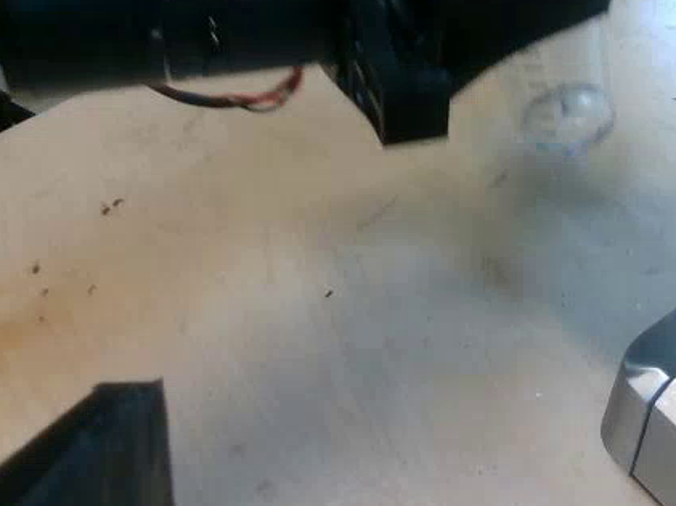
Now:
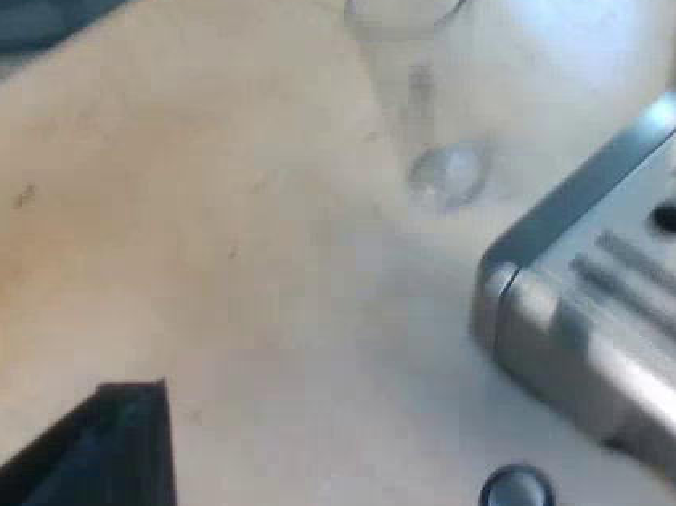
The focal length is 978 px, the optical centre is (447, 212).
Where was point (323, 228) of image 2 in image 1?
[432, 284]
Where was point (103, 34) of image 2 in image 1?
hidden
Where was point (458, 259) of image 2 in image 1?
[587, 341]
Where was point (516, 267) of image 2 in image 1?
[667, 375]
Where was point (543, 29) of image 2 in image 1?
out of view
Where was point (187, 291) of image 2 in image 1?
[271, 338]
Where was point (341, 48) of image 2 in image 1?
hidden
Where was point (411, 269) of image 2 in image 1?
[530, 345]
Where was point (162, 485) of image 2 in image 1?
on the gripper
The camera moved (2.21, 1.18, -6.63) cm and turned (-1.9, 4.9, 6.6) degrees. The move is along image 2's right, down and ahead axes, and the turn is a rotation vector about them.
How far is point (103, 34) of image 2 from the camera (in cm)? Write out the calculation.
Match in image 1: hidden, so can't triangulate
Depth ≈ 62.5 cm
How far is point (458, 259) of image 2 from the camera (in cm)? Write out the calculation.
Match in image 1: (587, 341)
Lens distortion: small
With the camera's turn undone = (587, 341) rotated by (1.9, -4.9, -6.6) degrees = (514, 295)
Disparity in x = 514 − 458 = 56 px
Pixels from centre = 514 − 447 = 67 px
Depth = (focal length × move right − pixels from centre × move ahead) / disparity = (978 × 2.21 − 67 × (-6.63)) / 56 = (2161.38 − (-444.21)) / 56 = 2605.59 / 56 = 46.5 cm
